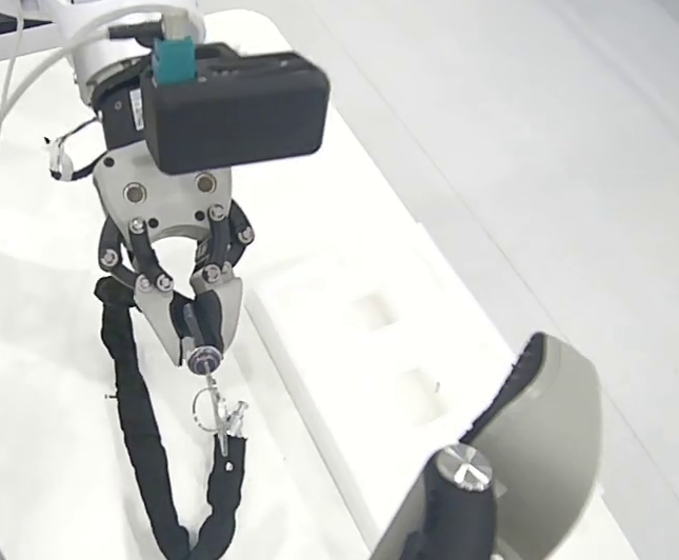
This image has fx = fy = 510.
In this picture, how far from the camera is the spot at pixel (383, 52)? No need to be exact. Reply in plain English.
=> The range from the camera to the spot at pixel (383, 52) is 179 centimetres.
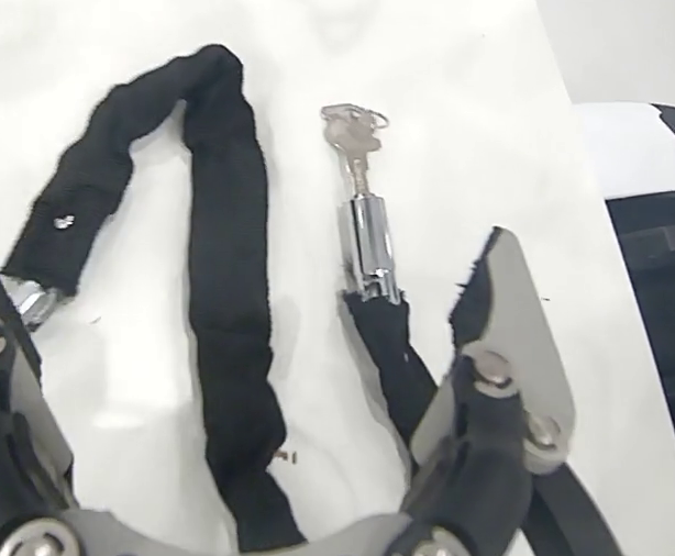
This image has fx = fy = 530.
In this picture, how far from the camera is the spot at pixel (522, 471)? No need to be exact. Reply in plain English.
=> The range from the camera to the spot at pixel (522, 471) is 8 centimetres.
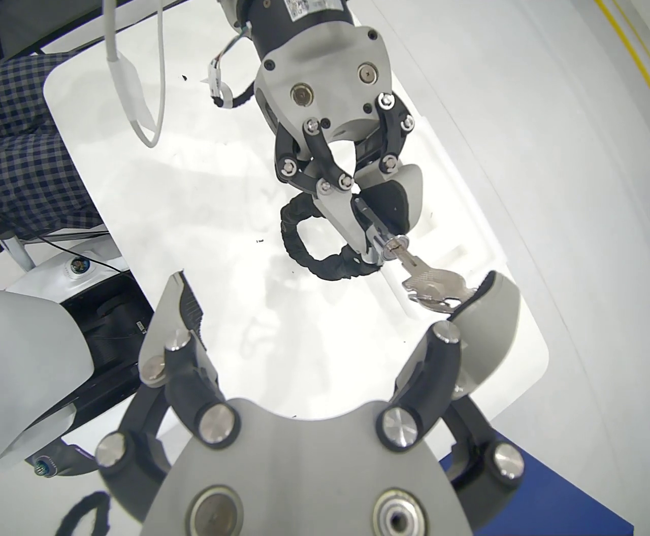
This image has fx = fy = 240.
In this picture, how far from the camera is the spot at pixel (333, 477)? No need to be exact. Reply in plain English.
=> The range from the camera to the spot at pixel (333, 477) is 5 centimetres.
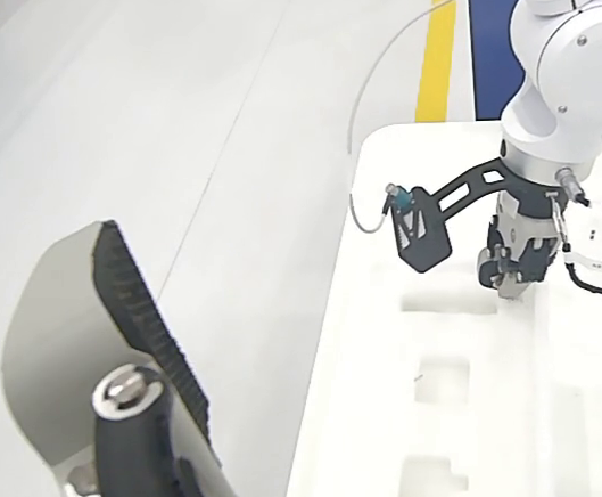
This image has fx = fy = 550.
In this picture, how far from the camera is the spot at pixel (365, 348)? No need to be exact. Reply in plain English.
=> The range from the camera to the spot at pixel (365, 348) is 54 centimetres.
